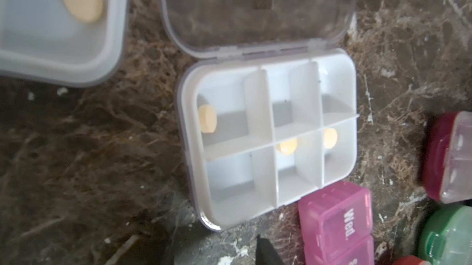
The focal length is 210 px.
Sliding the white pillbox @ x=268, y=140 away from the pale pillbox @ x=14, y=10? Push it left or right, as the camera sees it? right
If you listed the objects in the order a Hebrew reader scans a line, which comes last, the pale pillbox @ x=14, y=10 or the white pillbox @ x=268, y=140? the pale pillbox
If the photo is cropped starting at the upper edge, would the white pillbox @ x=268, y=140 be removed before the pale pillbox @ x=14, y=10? no
